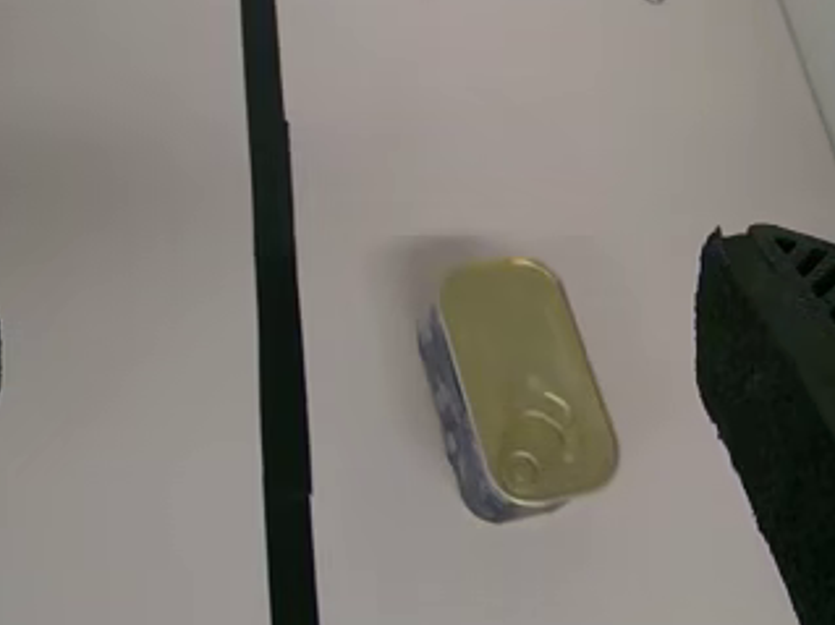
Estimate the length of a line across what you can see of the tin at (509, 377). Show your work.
True span ~ 10.2 cm
Endpoints: (471, 263), (553, 508)
Span in the image = sqrt((553 - 471)**2 + (508 - 263)**2) = 258 px
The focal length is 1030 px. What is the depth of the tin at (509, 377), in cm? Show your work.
Depth = focal length * true span / span in the image = 1030 * 10.2 / 258 = 40.7 cm
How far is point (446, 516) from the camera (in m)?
0.42
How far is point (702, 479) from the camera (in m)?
0.45
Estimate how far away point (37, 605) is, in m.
0.37
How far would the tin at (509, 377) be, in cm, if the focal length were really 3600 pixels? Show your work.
Depth = focal length * true span / span in the image = 3600 * 10.2 / 258 = 142.3 cm
